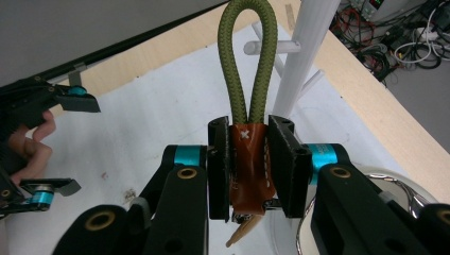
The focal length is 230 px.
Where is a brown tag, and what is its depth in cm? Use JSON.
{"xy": [252, 188], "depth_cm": 9.5}
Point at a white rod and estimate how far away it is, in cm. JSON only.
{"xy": [314, 14], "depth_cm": 13.6}
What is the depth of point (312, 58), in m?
0.172
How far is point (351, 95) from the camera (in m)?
0.360
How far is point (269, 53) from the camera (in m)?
0.096
